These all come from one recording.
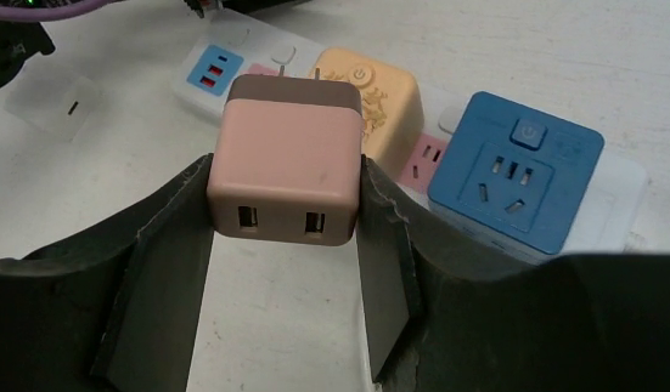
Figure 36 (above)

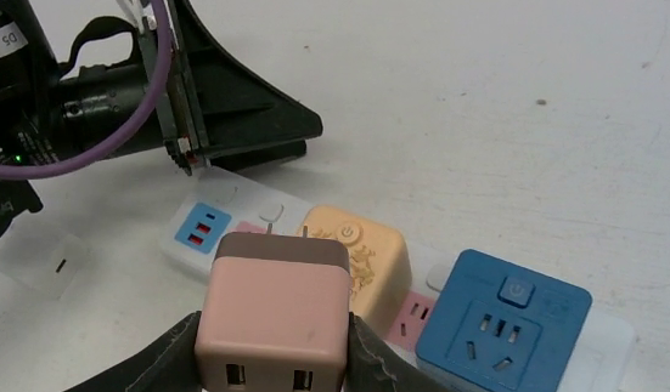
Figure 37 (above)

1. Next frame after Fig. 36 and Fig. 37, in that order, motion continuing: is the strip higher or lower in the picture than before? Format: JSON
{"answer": "lower"}
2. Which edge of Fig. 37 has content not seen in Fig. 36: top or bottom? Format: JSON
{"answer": "top"}
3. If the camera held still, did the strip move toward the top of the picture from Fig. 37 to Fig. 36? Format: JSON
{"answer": "yes"}
